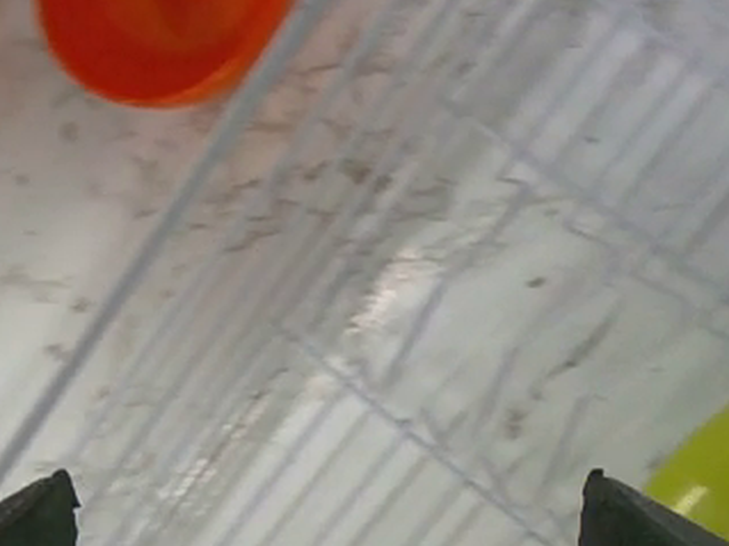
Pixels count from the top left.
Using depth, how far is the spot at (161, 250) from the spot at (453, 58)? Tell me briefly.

The estimated distance from the spot at (453, 58) to the spot at (161, 250) is 153 millimetres.

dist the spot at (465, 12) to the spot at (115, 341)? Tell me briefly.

The distance of the spot at (465, 12) from the spot at (115, 341) is about 210 millimetres.

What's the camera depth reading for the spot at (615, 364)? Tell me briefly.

From where the picture was taken, the spot at (615, 364) is about 346 millimetres away.

